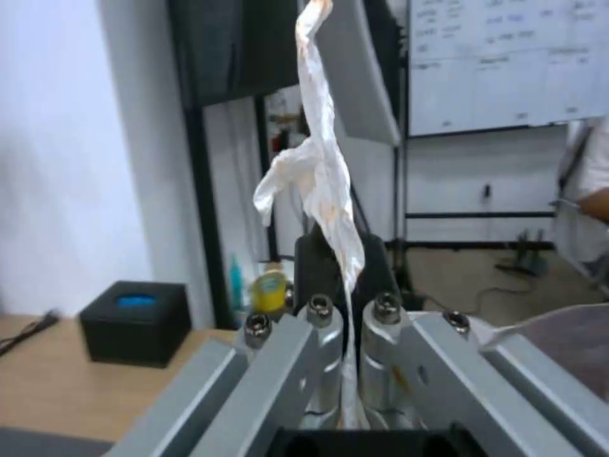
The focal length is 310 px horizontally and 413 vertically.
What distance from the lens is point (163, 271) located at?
79.6cm

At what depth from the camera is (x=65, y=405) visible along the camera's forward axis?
0.602 metres

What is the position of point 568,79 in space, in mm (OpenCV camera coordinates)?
(1932, -815, 2237)

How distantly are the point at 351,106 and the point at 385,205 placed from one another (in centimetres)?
133.9

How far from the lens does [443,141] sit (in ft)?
8.760

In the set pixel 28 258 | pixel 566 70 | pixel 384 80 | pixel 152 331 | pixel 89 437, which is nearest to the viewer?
pixel 89 437

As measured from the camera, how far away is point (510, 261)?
266.9cm

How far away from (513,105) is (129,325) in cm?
271.2

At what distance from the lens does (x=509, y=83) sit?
7.518ft

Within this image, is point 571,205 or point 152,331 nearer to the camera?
point 152,331

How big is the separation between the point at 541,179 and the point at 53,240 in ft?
10.663

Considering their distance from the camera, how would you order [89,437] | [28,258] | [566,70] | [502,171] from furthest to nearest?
1. [502,171]
2. [566,70]
3. [28,258]
4. [89,437]

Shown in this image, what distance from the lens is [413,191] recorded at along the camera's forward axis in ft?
9.345

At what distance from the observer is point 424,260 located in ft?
9.116

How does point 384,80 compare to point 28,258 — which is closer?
point 28,258

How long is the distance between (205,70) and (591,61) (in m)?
2.783

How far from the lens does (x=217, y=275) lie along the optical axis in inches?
34.93

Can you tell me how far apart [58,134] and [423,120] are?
93.50 inches

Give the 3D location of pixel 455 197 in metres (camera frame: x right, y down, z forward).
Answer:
(1.367, -0.204, 2.792)

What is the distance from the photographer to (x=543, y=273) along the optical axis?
2.489m

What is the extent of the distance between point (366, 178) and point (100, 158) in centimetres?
243.6

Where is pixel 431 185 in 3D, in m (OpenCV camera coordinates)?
(1.149, -0.291, 2.800)

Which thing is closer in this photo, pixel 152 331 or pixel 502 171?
pixel 152 331
